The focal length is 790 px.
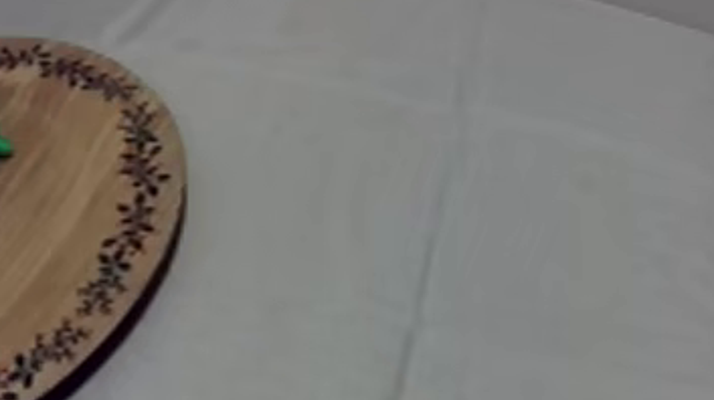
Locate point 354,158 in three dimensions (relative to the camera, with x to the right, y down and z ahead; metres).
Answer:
(-0.001, -0.022, 0.418)

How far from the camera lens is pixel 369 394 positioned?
30.6 cm

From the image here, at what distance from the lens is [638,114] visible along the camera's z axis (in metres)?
0.488

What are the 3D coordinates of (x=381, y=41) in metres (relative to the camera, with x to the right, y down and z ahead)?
(0.014, -0.105, 0.513)

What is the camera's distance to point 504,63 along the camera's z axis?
50.8 centimetres

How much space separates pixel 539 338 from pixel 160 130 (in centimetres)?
21.9

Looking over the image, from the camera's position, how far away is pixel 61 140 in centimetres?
39.7

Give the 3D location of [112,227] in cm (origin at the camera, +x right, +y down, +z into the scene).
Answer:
(-11.2, 1.1, 34.8)

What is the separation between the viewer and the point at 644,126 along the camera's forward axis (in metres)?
0.477

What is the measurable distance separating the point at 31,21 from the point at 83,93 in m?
0.119

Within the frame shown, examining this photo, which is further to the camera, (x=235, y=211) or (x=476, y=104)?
(x=476, y=104)

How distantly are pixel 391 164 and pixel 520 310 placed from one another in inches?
4.40

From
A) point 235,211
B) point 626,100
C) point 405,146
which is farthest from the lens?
point 626,100

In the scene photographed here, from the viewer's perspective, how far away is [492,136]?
44.7cm

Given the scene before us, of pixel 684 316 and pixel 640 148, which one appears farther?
pixel 640 148

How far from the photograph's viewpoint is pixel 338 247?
36.8 centimetres

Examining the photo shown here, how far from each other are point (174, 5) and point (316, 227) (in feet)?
0.789

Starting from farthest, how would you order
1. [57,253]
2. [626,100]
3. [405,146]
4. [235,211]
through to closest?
[626,100]
[405,146]
[235,211]
[57,253]

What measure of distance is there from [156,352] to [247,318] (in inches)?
1.66

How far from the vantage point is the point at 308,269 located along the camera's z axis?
0.355 metres

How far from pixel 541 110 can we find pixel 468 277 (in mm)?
158

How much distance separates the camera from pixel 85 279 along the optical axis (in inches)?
12.75

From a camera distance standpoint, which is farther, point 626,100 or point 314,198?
point 626,100
